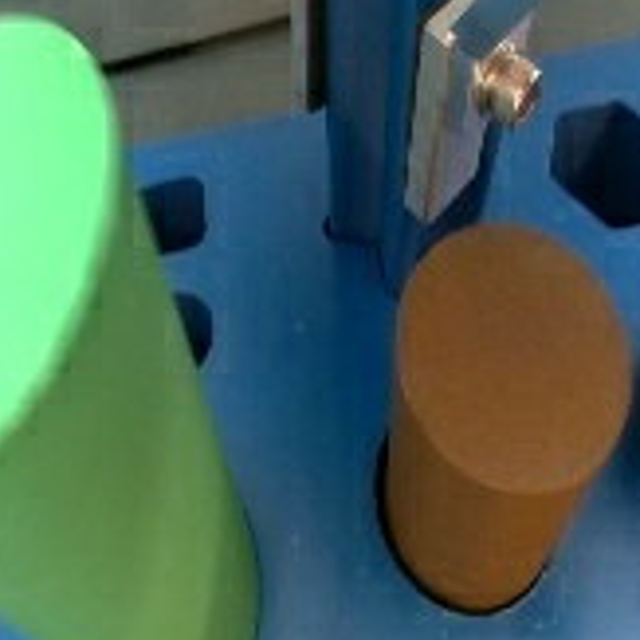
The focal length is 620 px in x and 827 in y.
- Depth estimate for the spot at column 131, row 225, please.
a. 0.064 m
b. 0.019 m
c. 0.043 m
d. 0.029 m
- a
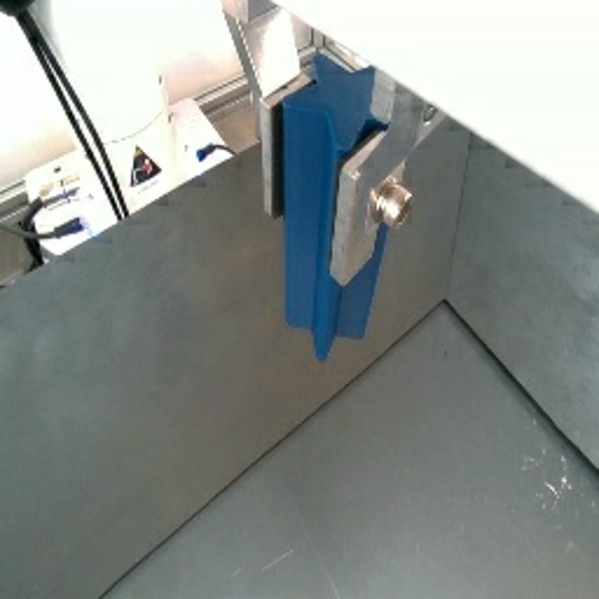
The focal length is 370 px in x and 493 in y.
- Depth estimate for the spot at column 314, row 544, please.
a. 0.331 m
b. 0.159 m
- a
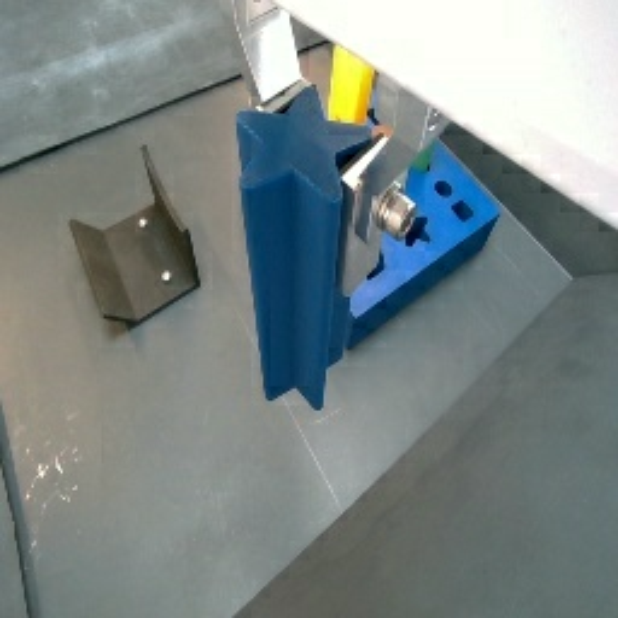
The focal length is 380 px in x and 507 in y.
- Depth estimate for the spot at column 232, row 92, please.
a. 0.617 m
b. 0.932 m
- a
